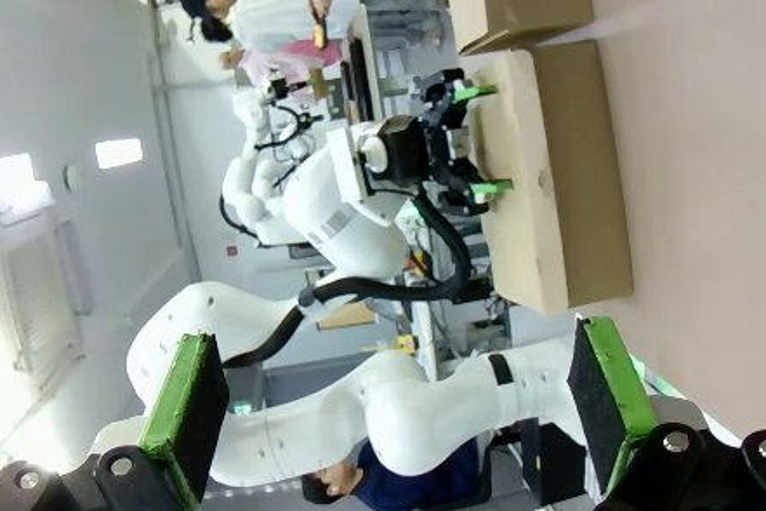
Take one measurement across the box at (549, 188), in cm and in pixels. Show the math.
Physical span: about 24.1 cm
Edge pixels: (529, 51), (567, 309)
Apparent span = sqrt((567 - 529)^2 + (309 - 51)^2) = 261 px
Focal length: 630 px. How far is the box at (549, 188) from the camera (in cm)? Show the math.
Distance = focal length * physical span / apparent span = 630 * 24.1 / 261 = 58.2 cm
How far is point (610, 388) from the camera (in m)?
0.108
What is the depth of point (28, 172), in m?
2.824
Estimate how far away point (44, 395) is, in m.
2.562
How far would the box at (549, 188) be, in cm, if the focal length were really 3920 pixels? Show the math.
Distance = focal length * physical span / apparent span = 3920 * 24.1 / 261 = 362.0 cm
